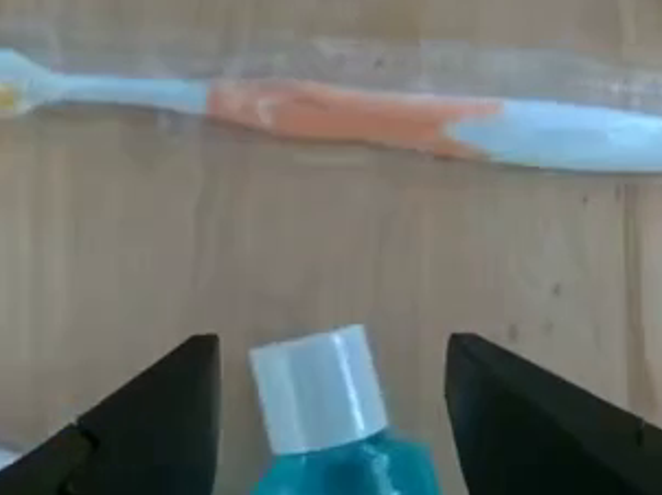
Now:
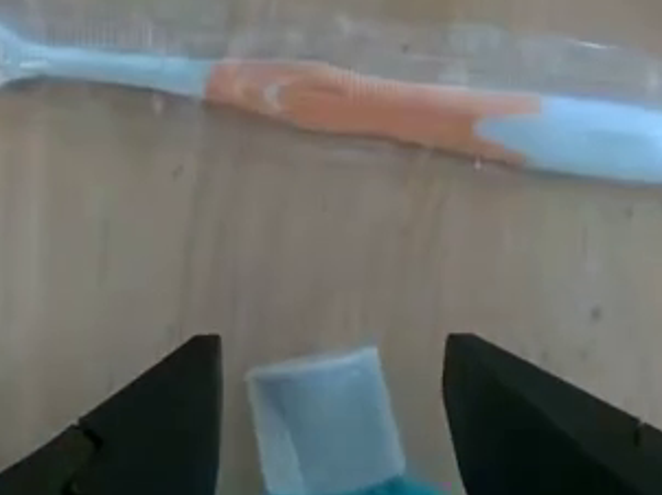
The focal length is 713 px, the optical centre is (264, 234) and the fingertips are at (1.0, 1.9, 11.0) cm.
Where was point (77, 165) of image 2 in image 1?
[96, 177]
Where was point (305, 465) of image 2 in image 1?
[305, 425]
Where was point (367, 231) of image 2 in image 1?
[351, 224]
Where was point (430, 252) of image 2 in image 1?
[408, 241]
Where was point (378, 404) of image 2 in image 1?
[362, 369]
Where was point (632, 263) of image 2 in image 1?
[589, 244]
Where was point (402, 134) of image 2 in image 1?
[379, 139]
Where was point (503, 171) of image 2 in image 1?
[470, 167]
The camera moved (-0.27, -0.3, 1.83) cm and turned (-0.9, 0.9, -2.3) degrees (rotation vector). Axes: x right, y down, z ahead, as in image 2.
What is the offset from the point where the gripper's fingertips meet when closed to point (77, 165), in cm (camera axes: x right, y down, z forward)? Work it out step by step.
Match in image 1: (96, 177)
Lens distortion: small
Corrected for the turn = (96, 177) rotated by (0.9, -0.9, 2.3) degrees = (87, 159)
Shift in x = 87 - 77 = 10 px
Pixels from centre = 87 - 264 = -177 px
Depth = (focal length · move right - pixels from centre · move ahead) / shift = (713 · (-0.27) - (-177) · 1.83) / 10 = (-192.51 - (-323.91)) / 10 = 131.4 / 10 = 13.1 cm
Right of the camera = (x - centre x) · depth / focal length = (77 - 264) · 13.1 / 713 = -3.4 cm
Down from the camera = (y - centre y) · depth / focal length = (165 - 234) · 13.1 / 713 = -1.3 cm
Offset = (right, down, depth) - fingertips = (-3.4, -1.3, 13.1) - (1.0, 1.9, 11.0) = (-4.4, -3.2, 2.1) cm
If I closed now, would that point be between the fingertips? no
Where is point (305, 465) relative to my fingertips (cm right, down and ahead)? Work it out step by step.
Match in image 1: (305, 425)
Lens distortion: small
Corrected for the turn = (305, 425) rotated by (0.9, -0.9, 2.3) degrees = (286, 414)
Shift in y = 414 - 465 = -51 px
Pixels from centre = 414 - 234 = 180 px
Depth = (focal length · move down - pixels from centre · move ahead) / shift = (713 · (-0.3) - 180 · 1.83) / (-51) = (-213.9 - 329.4) / (-51) = -543.3 / (-51) = 10.7 cm
Right of the camera = (x - centre x) · depth / focal length = (305 - 264) · 10.7 / 713 = 0.6 cm
Down from the camera = (y - centre y) · depth / focal length = (465 - 234) · 10.7 / 713 = 3.5 cm
Offset = (right, down, depth) - fingertips = (0.6, 3.5, 10.7) - (1.0, 1.9, 11.0) = (-0.4, 1.6, -0.3) cm
If I closed now, would that point be between the fingertips? maybe
